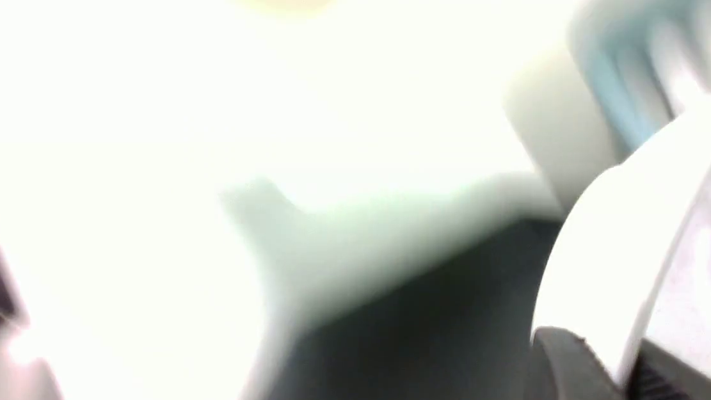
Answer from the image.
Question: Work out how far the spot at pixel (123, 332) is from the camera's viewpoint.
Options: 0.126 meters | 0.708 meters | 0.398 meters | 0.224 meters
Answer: 0.398 meters

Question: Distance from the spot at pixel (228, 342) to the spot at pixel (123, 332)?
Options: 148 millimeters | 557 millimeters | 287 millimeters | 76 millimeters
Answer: 76 millimeters

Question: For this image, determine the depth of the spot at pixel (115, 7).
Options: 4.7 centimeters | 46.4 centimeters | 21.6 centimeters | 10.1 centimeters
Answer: 46.4 centimeters

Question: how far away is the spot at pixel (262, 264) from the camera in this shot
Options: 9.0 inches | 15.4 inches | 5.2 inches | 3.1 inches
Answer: 15.4 inches

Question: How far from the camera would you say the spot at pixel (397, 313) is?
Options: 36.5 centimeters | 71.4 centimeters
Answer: 36.5 centimeters

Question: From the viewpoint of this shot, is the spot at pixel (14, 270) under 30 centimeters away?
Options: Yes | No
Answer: No

